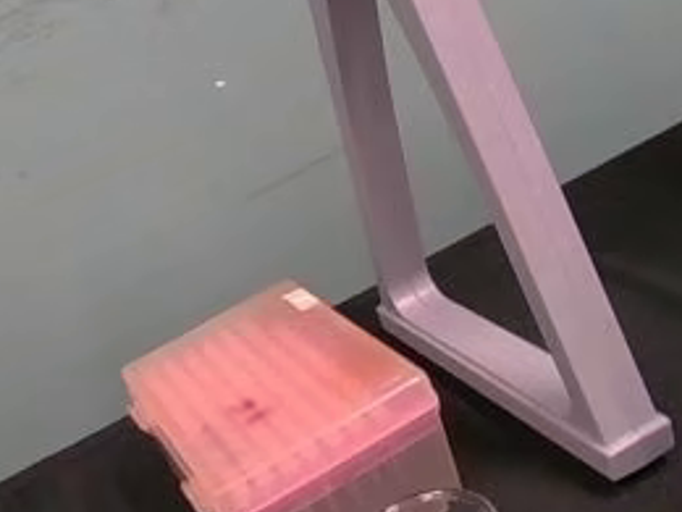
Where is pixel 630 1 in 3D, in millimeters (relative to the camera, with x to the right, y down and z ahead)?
(217, -194, 820)

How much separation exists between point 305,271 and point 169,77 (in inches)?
6.93

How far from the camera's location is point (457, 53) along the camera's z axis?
0.948 feet

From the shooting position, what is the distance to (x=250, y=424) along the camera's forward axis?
1.029 ft

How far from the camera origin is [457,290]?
44.2 centimetres

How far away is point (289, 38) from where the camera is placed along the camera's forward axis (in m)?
0.706

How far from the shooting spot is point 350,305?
451 millimetres

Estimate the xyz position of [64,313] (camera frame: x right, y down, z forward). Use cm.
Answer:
(-18.9, 3.9, 69.5)

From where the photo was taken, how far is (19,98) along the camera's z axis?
25.05 inches

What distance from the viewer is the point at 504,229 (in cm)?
29.8

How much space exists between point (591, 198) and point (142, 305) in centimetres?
36.1

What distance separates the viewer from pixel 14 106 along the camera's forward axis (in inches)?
25.05

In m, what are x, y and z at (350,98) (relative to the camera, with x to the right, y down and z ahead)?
(0.002, -0.053, 0.354)

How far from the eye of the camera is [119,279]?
2.314 feet
